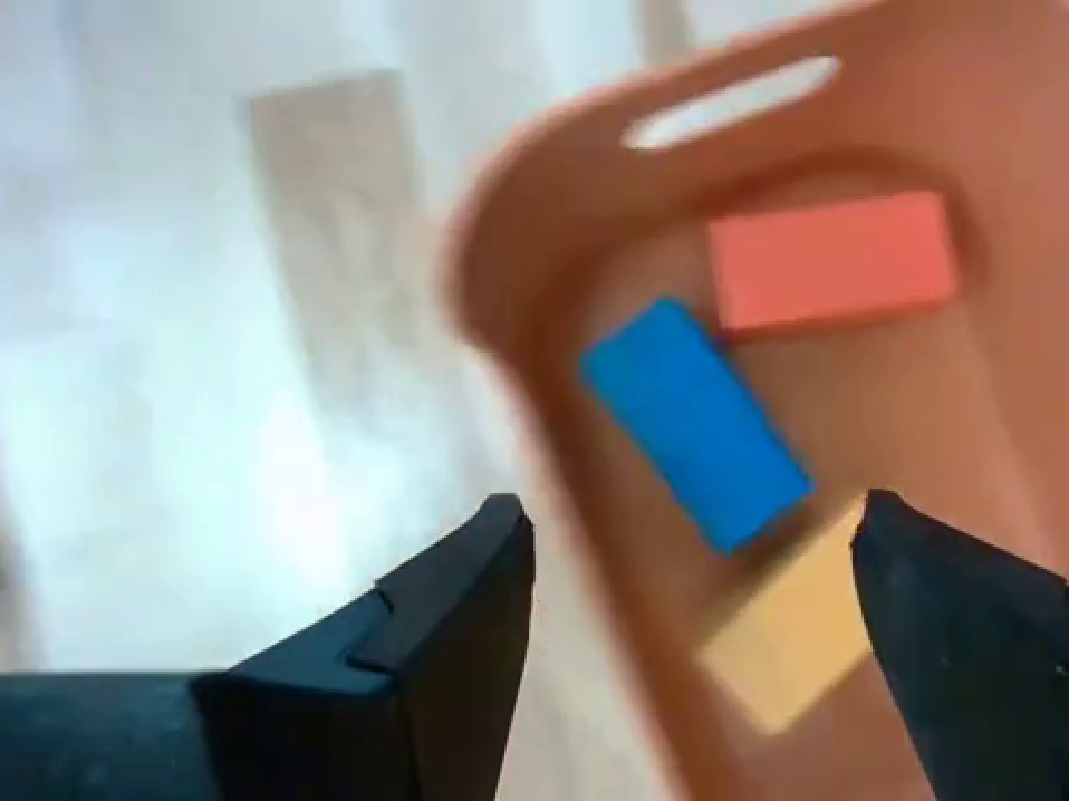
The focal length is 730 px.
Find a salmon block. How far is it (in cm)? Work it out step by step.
Position in the image: (831, 262)
Edges: (716, 281), (952, 247)
Span in pixels = sqrt((952 - 716)^2 + (281 - 247)^2) = 238 px
Actual span: about 6.3 cm
Distance = focal length * actual span / span in pixels = 730 * 6.3 / 238 = 19.3 cm
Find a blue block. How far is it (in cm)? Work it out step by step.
Position in the image: (690, 422)
Edges: (623, 327), (774, 523)
Span in pixels = sqrt((774 - 623)^2 + (523 - 327)^2) = 247 px
Actual span: about 6.2 cm
Distance = focal length * actual span / span in pixels = 730 * 6.2 / 247 = 18.3 cm
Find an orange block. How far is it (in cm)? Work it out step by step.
Position in the image: (784, 634)
Edges: (769, 576), (854, 668)
Span in pixels = sqrt((854 - 769)^2 + (668 - 576)^2) = 125 px
Actual span: about 3.1 cm
Distance = focal length * actual span / span in pixels = 730 * 3.1 / 125 = 18.1 cm
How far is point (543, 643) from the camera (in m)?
0.208
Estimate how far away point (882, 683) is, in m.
0.210
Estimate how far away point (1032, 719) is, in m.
0.066
